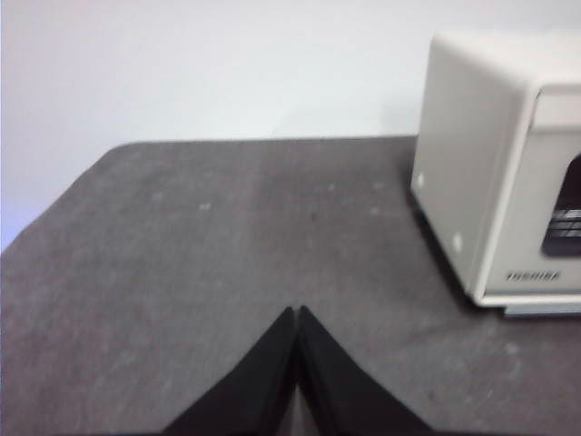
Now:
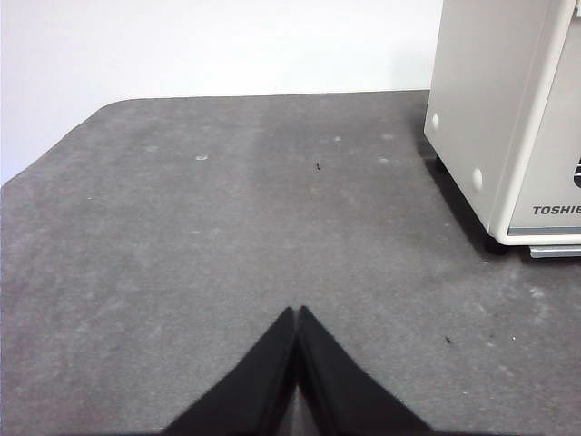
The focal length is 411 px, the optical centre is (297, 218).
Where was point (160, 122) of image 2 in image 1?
[165, 167]
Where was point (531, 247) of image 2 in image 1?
[505, 308]
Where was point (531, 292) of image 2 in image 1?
[506, 348]
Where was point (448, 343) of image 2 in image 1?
[431, 399]
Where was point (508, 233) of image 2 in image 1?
[484, 296]
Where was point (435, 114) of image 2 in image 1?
[420, 174]
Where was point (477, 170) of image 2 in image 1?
[457, 235]
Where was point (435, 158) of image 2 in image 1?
[421, 210]
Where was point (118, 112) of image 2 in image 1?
[124, 156]
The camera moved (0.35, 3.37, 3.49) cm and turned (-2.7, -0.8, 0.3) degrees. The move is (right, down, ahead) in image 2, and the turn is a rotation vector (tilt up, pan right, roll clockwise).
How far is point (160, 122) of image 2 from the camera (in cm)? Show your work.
In image 1: (165, 167)
Lens distortion: small
Corrected for the turn = (165, 167) rotated by (2.7, 0.8, -0.3) degrees = (170, 148)
Disparity in y = 148 - 122 = 26 px
Pixels from centre = 148 - 218 = -70 px
Depth = (focal length * move down - pixels from centre * move ahead) / disparity = (411 * 3.37 - (-70) * 3.49) / 26 = (1385.07 - (-244.3)) / 26 = 1629.37 / 26 = 62.7 cm
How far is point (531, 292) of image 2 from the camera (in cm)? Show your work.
In image 1: (506, 348)
Lens distortion: small
Corrected for the turn = (506, 348) rotated by (2.7, 0.8, -0.3) degrees = (511, 327)
Disparity in y = 327 - 292 = 35 px
Pixels from centre = 327 - 218 = 109 px
Depth = (focal length * move down - pixels from centre * move ahead) / disparity = (411 * 3.37 - 109 * 3.49) / 35 = (1385.07 - 380.41) / 35 = 1004.66 / 35 = 28.7 cm
